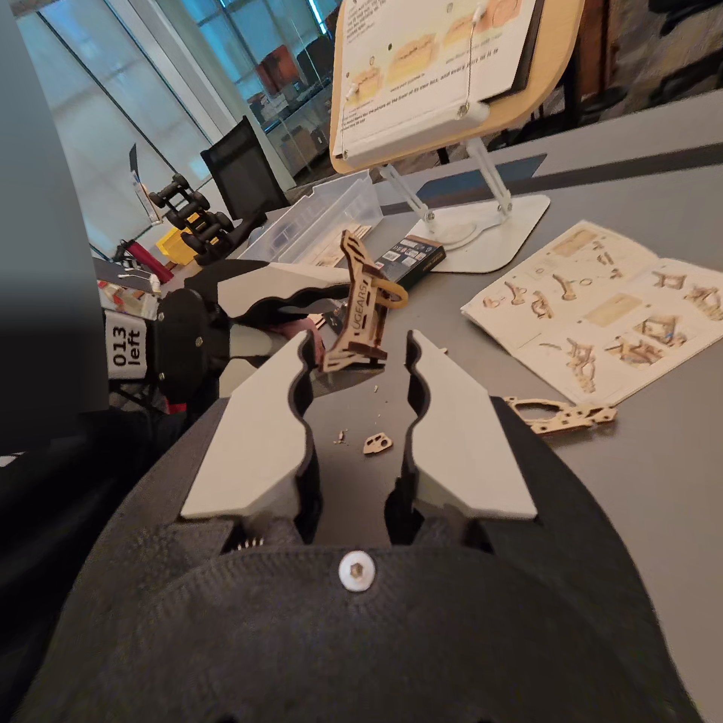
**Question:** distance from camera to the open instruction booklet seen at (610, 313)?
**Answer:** 27.7 cm

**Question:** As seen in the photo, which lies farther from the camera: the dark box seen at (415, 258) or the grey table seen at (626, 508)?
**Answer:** The dark box

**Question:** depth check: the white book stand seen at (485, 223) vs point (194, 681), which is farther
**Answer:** The white book stand seen at (485, 223)

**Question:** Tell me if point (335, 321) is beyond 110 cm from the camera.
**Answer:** Nope

